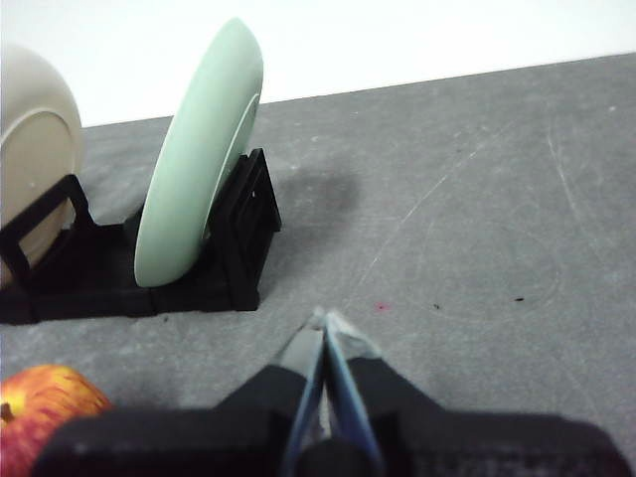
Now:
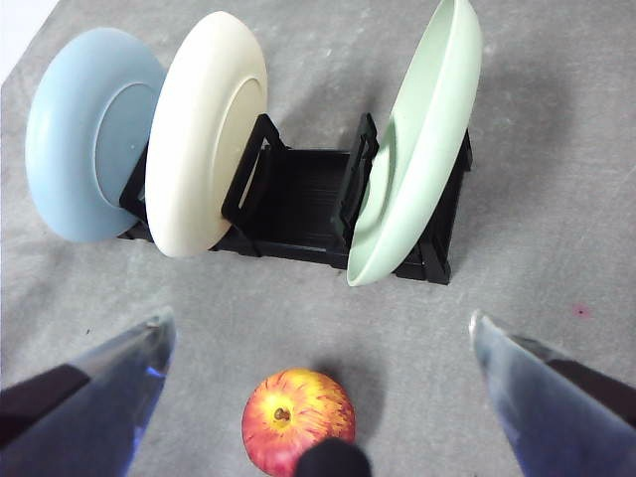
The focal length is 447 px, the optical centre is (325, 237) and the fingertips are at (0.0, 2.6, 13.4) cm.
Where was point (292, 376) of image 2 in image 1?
[33, 368]
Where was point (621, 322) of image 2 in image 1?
[417, 308]
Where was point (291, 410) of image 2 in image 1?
[22, 400]
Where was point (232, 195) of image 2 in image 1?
[12, 227]
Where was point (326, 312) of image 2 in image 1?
[110, 360]
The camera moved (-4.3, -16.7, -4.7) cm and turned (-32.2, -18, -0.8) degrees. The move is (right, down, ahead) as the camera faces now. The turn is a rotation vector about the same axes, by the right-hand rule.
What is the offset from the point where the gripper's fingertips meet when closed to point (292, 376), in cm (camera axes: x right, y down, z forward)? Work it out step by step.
In image 1: (33, 368)
Lens distortion: small
Without the rotation = (33, 368) rotated by (32.2, 18, 0.8) degrees = (206, 105)
Shift in y = 105 − 376 = -271 px
Pixels from centre = 105 − 237 = -132 px
Depth = (focal length × move down − pixels from centre × move ahead) / shift = (447 × (-16.7) − (-132) × (-4.7)) / (-271) = (-7464.9 − 620.4) / (-271) = -8085.3 / (-271) = 29.8 cm
Right of the camera = (x − centre x) × depth / focal length = (292 − 325) × 29.8 / 447 = -2.2 cm
Down from the camera = (y − centre y) × depth / focal length = (376 − 237) × 29.8 / 447 = 9.3 cm
From the fingertips = (right, down, depth) − fingertips = (-2.2, 9.3, 29.8) − (0.0, 2.6, 13.4) = (-2.2, 6.7, 16.4) cm
Would closing now pinch that exact spot? no
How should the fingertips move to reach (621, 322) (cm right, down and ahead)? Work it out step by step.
In image 1: (417, 308)
Lens distortion: small
Without the rotation = (417, 308) rotated by (32.2, 18, 0.8) degrees = (599, 38)
Shift in y = 38 − 322 = -284 px
Pixels from centre = 38 − 237 = -199 px
Depth = (focal length × move down − pixels from centre × move ahead) / shift = (447 × (-16.7) − (-199) × (-4.7)) / (-284) = (-7464.9 − 935.3) / (-284) = -8400.2 / (-284) = 29.6 cm
Right of the camera = (x − centre x) × depth / focal length = (621 − 325) × 29.6 / 447 = 19.6 cm
Down from the camera = (y − centre y) × depth / focal length = (322 − 237) × 29.6 / 447 = 5.6 cm
From the fingertips = (right, down, depth) − fingertips = (19.6, 5.6, 29.6) − (0.0, 2.6, 13.4) = (19.6, 3.0, 16.2) cm
Would closing now pinch that exact spot? no
